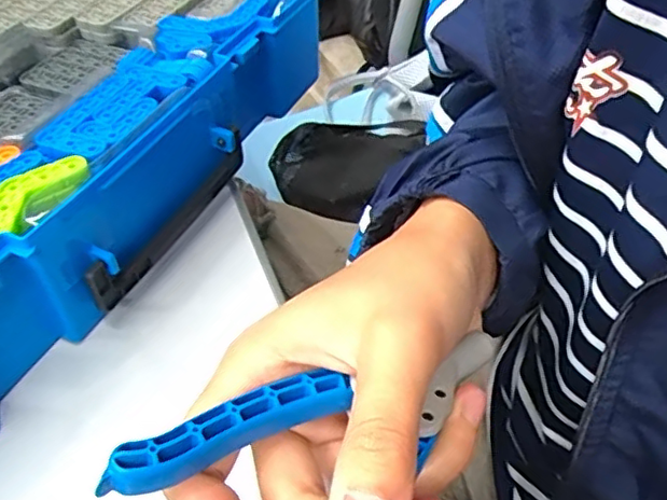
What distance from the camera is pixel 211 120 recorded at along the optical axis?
0.33 m

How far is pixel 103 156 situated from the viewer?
270 mm

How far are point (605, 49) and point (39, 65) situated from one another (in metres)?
0.29

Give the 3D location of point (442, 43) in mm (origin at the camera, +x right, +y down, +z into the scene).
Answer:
(62, -117, 369)

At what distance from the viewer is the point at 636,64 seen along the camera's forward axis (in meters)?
0.21

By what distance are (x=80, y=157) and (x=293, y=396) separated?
151 mm

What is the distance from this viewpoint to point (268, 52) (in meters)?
0.37

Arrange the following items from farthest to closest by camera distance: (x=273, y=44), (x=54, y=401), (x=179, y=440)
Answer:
1. (x=273, y=44)
2. (x=54, y=401)
3. (x=179, y=440)

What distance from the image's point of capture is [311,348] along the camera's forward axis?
0.651 feet

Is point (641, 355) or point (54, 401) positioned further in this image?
point (54, 401)

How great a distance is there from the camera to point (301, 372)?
20.1 cm

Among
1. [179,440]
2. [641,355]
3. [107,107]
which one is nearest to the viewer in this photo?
[179,440]

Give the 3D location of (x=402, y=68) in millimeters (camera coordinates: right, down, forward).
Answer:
(76, -202, 719)

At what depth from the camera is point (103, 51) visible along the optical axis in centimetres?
36.3

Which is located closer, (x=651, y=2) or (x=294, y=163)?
(x=651, y=2)

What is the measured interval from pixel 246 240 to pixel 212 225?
2.1 cm

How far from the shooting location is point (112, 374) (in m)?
0.28

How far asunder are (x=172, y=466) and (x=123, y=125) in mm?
177

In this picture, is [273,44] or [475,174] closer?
[475,174]

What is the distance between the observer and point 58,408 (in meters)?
0.27

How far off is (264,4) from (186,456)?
0.918ft

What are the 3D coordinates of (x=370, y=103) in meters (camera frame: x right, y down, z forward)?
(0.050, -0.202, 0.895)

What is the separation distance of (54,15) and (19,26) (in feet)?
0.07
